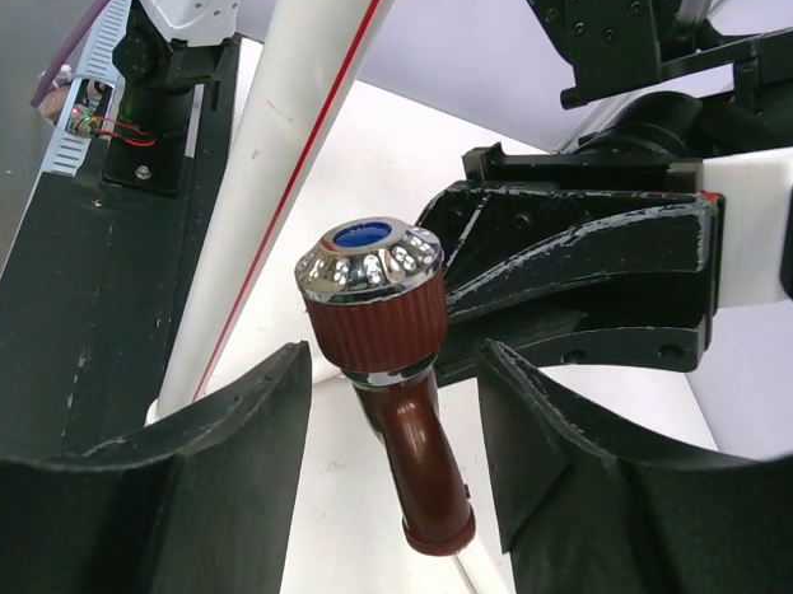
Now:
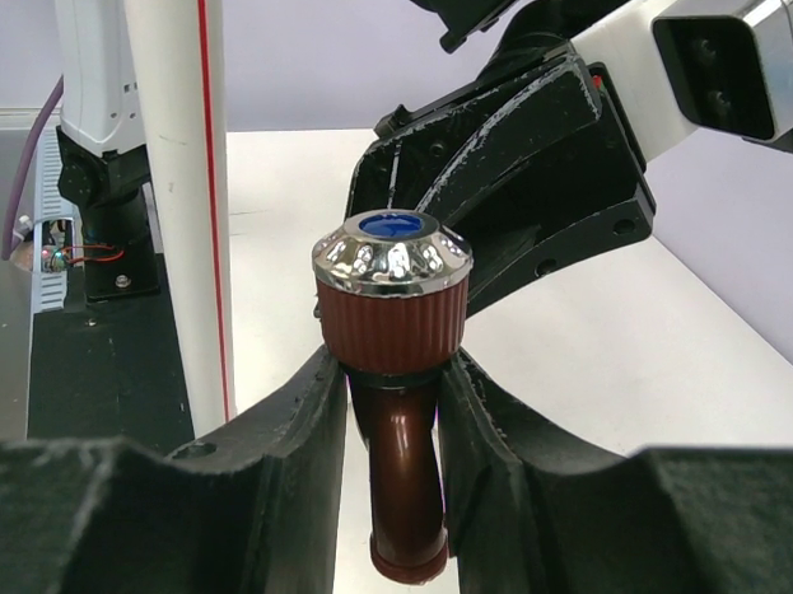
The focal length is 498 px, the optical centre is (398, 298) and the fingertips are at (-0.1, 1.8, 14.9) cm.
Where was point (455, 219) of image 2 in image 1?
[512, 301]
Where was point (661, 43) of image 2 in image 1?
out of view
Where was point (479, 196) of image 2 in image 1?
[546, 289]
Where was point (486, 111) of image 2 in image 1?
[589, 209]
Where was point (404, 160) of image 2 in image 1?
[484, 216]
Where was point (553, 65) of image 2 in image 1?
[679, 198]
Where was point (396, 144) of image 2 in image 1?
[483, 196]
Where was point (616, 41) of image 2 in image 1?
[749, 183]
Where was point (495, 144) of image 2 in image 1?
[586, 248]
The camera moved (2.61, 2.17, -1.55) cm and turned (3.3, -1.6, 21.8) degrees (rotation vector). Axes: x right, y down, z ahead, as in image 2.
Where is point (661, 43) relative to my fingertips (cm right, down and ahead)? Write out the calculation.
Match in image 1: out of view, so can't triangulate
Depth ≈ 17.1 cm
Right of the camera ≈ 9.1 cm
Down from the camera ≈ -8.9 cm
Offset = (right, down, depth) − fingertips = (9.1, -8.9, 17.1) − (-0.1, 1.8, 14.9) = (9.2, -10.7, 2.2) cm
Would closing now pinch that exact spot? no
